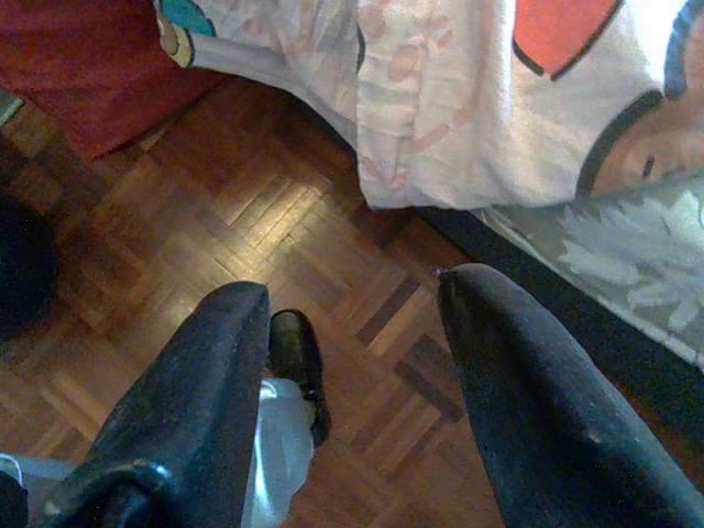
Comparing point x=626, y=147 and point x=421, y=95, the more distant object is point x=421, y=95.
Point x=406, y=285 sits 67 centimetres from the camera.
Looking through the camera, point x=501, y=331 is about 7 centimetres away.
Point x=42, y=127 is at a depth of 67 centimetres.
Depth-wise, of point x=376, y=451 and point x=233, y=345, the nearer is point x=233, y=345.
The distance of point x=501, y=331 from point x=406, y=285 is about 60 centimetres.
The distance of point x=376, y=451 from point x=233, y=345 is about 67 centimetres.
